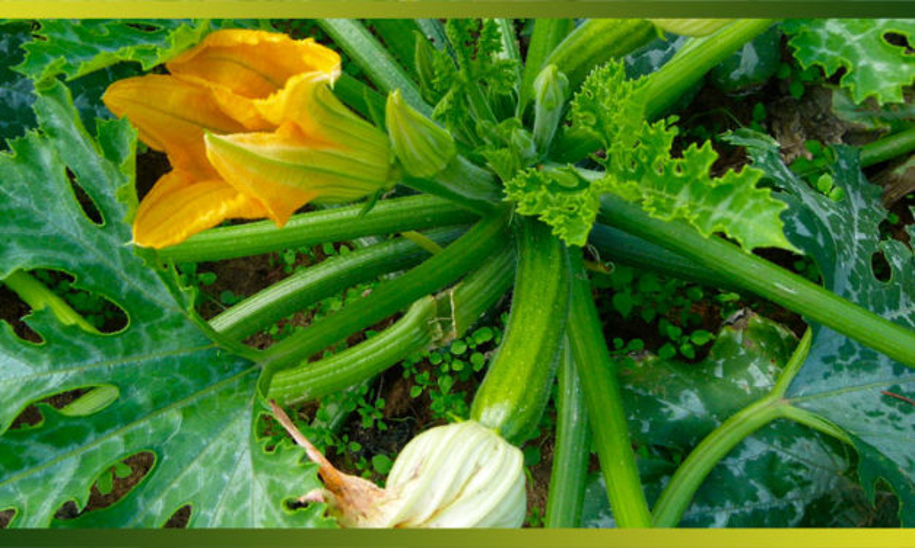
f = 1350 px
<question>Quick one: depth of the thick green stem near [318, 228]?
A. 86.2 centimetres B. 249.4 centimetres C. 424.4 centimetres D. 146.6 centimetres</question>
<answer>A. 86.2 centimetres</answer>
<question>how far between the young zucchini with flower attached near [482, 442] and the spot at pixel [912, 440]
A. 30.1 centimetres B. 8.7 centimetres C. 16.2 centimetres</question>
<answer>A. 30.1 centimetres</answer>
<question>With the pale white squash blossom near [431, 481] as zero, what's the depth of the mottled green leaf near [758, 461]?
A. 23.5 centimetres B. 46.5 centimetres</question>
<answer>A. 23.5 centimetres</answer>
<question>Which one is closer up, the yellow squash blossom near [247, 133] or the spot at pixel [800, 226]?
A. the yellow squash blossom near [247, 133] B. the spot at pixel [800, 226]</question>
<answer>A. the yellow squash blossom near [247, 133]</answer>
<question>Is the young zucchini with flower attached near [482, 442] at less than 42 centimetres from the camera?
A. No B. Yes</question>
<answer>A. No</answer>
<question>In terms of distance to the camera, which is greater: the spot at pixel [569, 149] or the spot at pixel [708, 134]?
A. the spot at pixel [569, 149] B. the spot at pixel [708, 134]</question>
<answer>B. the spot at pixel [708, 134]</answer>
